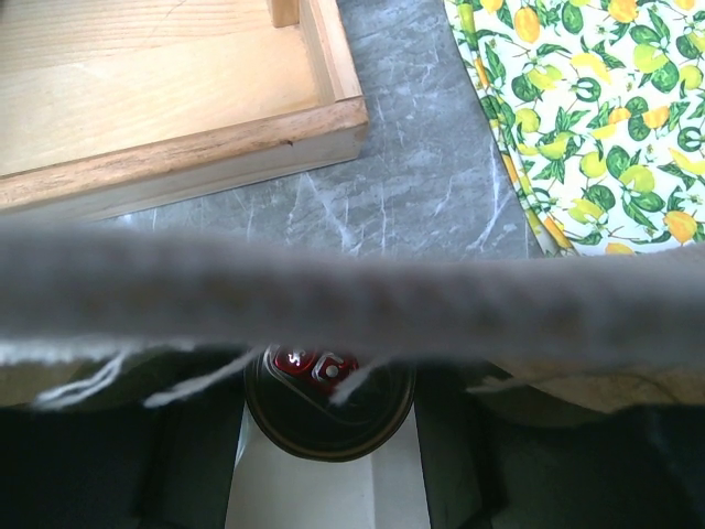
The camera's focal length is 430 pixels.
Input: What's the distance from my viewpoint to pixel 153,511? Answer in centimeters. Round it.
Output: 8
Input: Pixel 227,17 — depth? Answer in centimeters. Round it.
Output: 28
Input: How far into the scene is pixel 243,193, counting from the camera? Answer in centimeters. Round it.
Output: 27
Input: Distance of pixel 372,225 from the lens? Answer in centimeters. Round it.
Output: 28
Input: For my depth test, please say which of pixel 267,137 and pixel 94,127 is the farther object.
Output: pixel 94,127
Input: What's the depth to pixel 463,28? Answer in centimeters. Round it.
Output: 29
